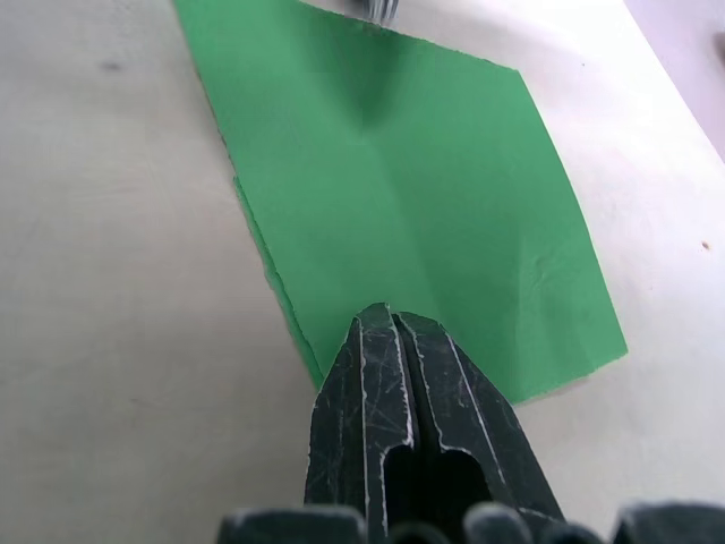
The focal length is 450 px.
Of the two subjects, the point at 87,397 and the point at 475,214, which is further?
the point at 475,214

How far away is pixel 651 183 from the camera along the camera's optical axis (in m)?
0.183

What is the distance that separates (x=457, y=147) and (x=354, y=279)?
56 millimetres

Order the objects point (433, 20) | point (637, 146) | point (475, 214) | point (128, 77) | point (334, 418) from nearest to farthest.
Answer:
point (334, 418)
point (128, 77)
point (475, 214)
point (433, 20)
point (637, 146)

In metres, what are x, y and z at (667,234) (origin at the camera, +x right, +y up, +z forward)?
(0.119, 0.013, 0.173)

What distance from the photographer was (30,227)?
0.077 m

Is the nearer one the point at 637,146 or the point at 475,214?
the point at 475,214

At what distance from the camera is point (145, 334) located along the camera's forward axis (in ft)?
0.265

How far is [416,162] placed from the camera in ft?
0.407

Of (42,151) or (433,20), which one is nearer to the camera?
(42,151)

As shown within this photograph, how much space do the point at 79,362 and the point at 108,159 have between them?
41 millimetres

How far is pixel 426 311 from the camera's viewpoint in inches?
4.41

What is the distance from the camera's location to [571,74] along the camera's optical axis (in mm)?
191

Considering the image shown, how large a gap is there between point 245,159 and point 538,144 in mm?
103

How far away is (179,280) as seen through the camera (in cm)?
8.7

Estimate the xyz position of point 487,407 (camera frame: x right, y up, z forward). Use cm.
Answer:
(1.8, -2.0, 6.5)

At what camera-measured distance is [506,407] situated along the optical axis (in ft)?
0.216

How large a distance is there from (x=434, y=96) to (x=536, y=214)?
4.8 cm

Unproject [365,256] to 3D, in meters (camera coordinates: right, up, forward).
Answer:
(0.000, 0.003, 0.108)

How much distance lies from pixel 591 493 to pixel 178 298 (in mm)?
108

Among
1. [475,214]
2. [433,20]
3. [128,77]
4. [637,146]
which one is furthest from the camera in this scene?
[637,146]

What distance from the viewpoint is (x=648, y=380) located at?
0.134 meters

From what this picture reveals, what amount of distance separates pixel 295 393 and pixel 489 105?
113 millimetres
